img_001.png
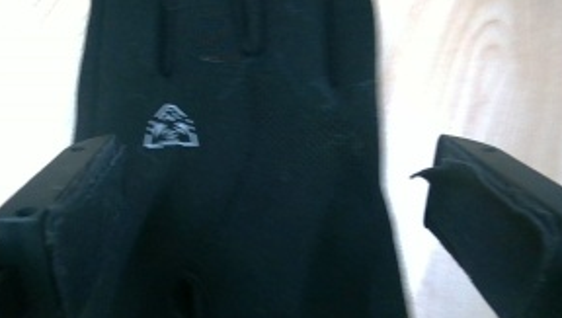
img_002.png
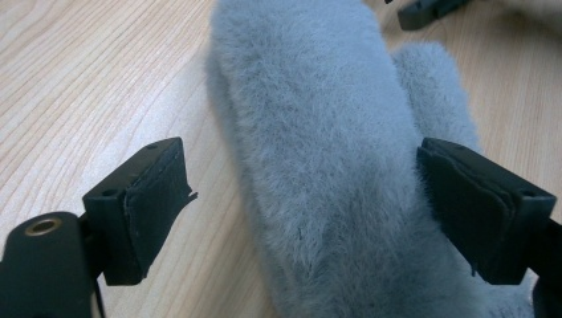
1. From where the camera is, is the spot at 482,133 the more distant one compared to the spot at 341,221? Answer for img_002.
yes
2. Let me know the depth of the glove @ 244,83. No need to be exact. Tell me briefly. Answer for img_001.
The range from the camera to the glove @ 244,83 is 16cm.
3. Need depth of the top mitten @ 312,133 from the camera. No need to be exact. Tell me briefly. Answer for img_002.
The top mitten @ 312,133 sits 10cm from the camera.
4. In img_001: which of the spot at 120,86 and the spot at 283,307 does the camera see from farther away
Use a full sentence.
Between the spot at 120,86 and the spot at 283,307, the more distant from the lens is the spot at 120,86.
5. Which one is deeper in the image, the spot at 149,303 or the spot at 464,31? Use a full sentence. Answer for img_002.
Checking the spot at 464,31 against the spot at 149,303, the farther from the camera turns out to be the spot at 464,31.
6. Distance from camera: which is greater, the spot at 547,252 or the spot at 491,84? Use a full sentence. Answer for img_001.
Seen from the camera, of the spot at 547,252 and the spot at 491,84 the further one is the spot at 491,84.
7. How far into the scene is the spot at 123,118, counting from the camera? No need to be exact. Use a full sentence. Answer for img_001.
From where the picture was taken, the spot at 123,118 is about 14cm away.
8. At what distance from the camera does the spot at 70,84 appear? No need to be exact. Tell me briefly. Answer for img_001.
The spot at 70,84 lies at roughly 15cm from the camera.
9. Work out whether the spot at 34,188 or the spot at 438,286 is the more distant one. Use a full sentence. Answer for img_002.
For the spot at 34,188 versus the spot at 438,286, the deeper object is the spot at 34,188.
